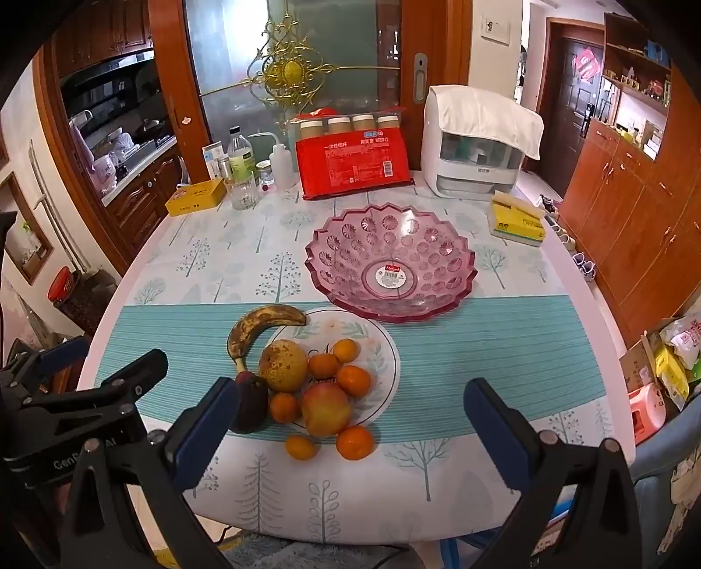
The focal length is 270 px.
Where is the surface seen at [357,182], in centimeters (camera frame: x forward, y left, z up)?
(61.9, -1.5, 29.6)

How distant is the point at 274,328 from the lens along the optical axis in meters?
0.417

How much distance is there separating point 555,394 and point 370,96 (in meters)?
0.843

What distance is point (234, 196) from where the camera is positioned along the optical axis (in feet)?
2.009

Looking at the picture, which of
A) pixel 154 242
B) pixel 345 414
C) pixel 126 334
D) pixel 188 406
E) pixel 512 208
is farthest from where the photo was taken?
pixel 154 242

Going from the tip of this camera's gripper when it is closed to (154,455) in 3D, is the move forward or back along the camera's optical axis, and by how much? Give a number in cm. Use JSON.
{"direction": "back", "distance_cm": 7.3}

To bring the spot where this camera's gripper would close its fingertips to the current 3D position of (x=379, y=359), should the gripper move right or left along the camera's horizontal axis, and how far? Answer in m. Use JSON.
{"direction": "right", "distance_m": 0.039}

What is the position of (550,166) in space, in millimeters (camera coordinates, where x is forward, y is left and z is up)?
(2185, -2325, 1585)

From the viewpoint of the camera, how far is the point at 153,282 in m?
0.496

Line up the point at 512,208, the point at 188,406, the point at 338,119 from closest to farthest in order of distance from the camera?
the point at 188,406 → the point at 512,208 → the point at 338,119

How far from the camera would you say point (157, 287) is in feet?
1.592

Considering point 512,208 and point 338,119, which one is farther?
point 338,119

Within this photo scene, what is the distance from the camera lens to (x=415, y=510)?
0.246 metres

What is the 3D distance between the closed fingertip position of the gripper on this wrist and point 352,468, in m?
0.233

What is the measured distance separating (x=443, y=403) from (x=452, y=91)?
2.052 ft

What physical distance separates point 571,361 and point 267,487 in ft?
1.701

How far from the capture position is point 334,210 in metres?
0.608

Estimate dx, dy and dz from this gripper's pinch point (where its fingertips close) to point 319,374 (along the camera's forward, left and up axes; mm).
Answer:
(213, 43, -60)

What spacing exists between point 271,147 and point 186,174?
1.458m

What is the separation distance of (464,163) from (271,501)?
746 mm

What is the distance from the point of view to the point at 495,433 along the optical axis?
8.1 cm

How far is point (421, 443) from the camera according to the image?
0.990 feet

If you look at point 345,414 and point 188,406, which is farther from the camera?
point 188,406

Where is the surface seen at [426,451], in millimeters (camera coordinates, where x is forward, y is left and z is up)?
(295, -97, -192)

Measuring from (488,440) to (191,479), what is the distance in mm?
109

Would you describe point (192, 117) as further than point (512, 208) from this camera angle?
Yes

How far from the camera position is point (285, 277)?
483 mm
